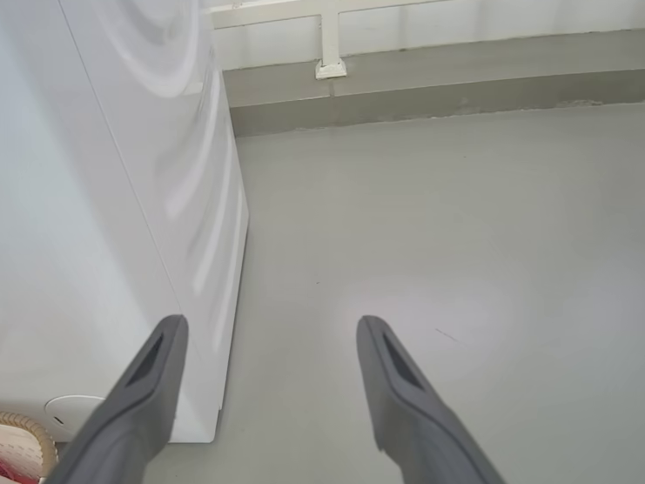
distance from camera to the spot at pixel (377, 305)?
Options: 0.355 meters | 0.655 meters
0.655 meters
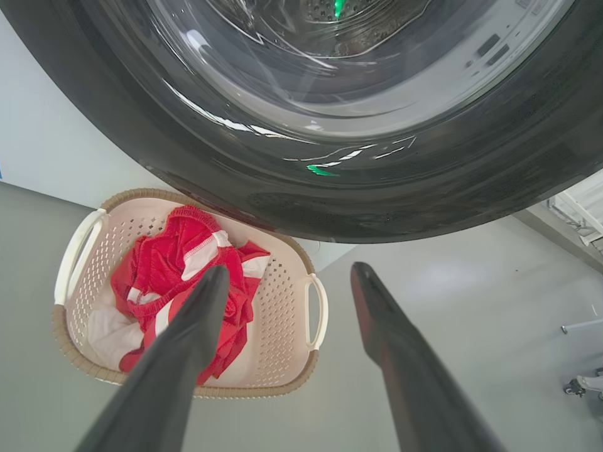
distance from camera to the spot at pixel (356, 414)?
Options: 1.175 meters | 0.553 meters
0.553 meters
